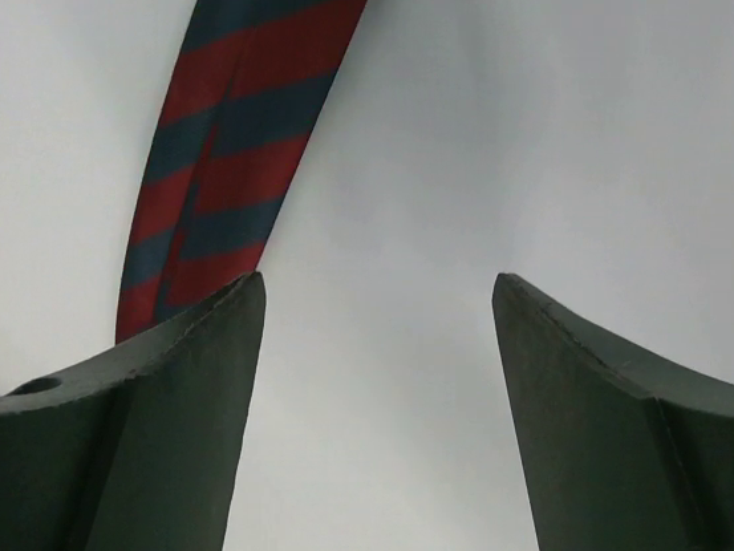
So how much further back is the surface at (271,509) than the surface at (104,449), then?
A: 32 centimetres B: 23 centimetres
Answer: B
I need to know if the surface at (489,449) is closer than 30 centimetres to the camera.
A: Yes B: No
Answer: A
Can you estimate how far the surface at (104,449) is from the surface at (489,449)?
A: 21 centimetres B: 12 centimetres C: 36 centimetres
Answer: A
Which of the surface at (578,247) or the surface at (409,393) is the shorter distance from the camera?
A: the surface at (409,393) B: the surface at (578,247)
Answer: B
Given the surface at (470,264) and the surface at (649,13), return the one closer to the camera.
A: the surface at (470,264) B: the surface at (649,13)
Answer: B
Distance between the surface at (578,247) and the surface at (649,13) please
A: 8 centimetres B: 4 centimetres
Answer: A
